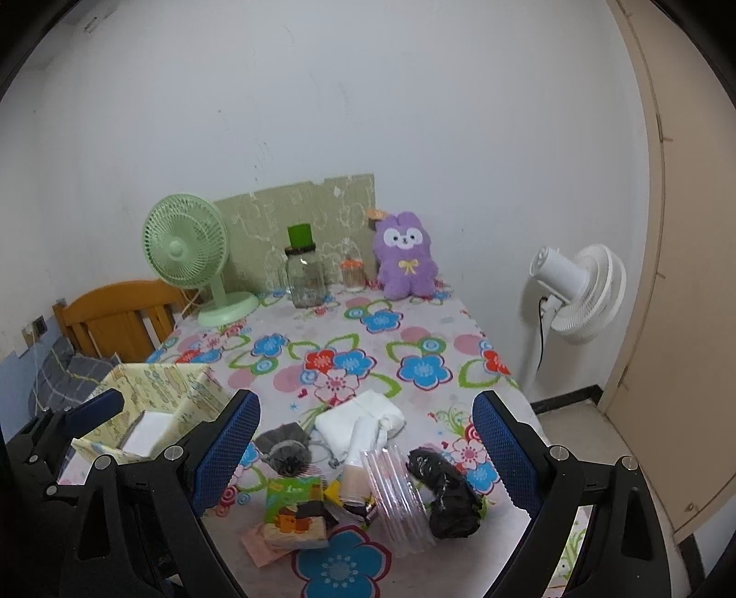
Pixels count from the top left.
<question>If I'm looking through this camera, how far away is point (386, 538)?</question>
<answer>Approximately 193 mm</answer>
<question>What distance separates point (463, 328) from the camera?</question>
<answer>Approximately 493 mm</answer>
<question>camera to point (399, 347) longer than camera to point (454, 94)?</question>
<answer>No</answer>
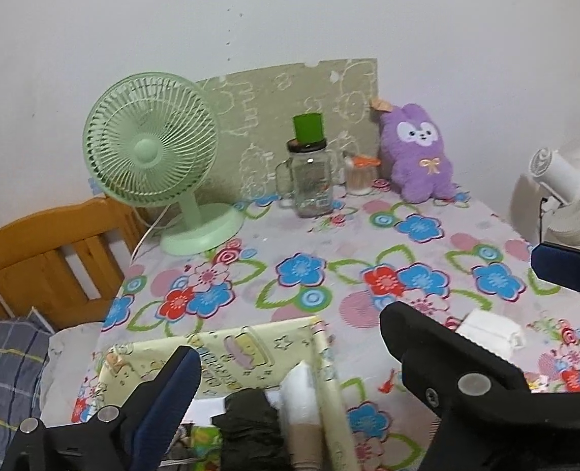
<question>If I'm looking through this camera, how far away is point (242, 210)?</question>
<answer>Approximately 658 mm</answer>
<question>What distance separates point (135, 186) from the camera?</question>
<answer>Approximately 429 mm</answer>
<question>camera to point (256, 370) longer than camera to point (500, 152)?</question>
<answer>No</answer>
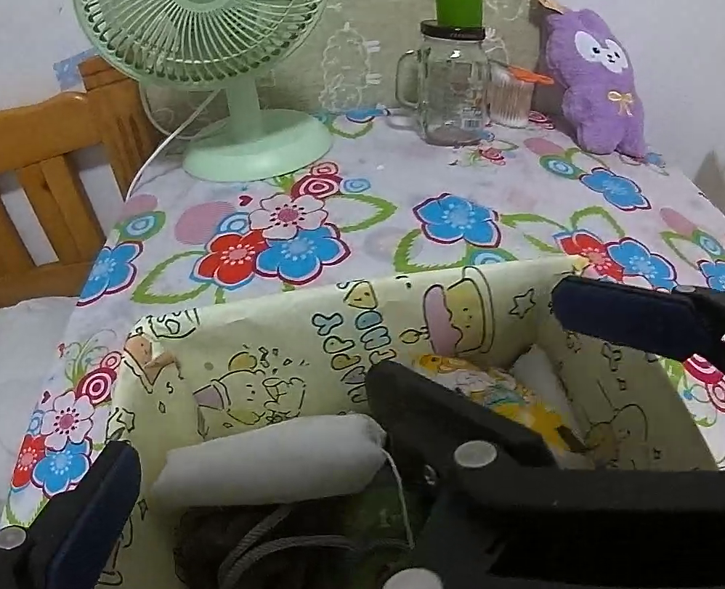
<question>If I'm looking through this camera, how far away is point (455, 339)?</question>
<answer>Approximately 186 mm</answer>
<question>What distance separates point (265, 429) from the camera?</question>
<answer>Approximately 135 mm</answer>
<question>camera to point (63, 519) longer than camera to point (128, 452)?</question>
<answer>No</answer>
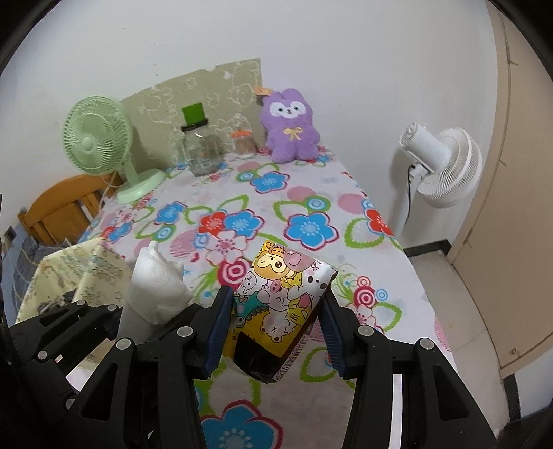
<question>If I'm looking through this camera, how far away is point (183, 193)?</question>
<answer>Approximately 459 mm</answer>
<question>What distance separates point (359, 299) from the camera?</question>
<answer>Approximately 222 mm</answer>
<question>camera to point (228, 264) longer than camera to point (383, 182)?</question>
<answer>No</answer>
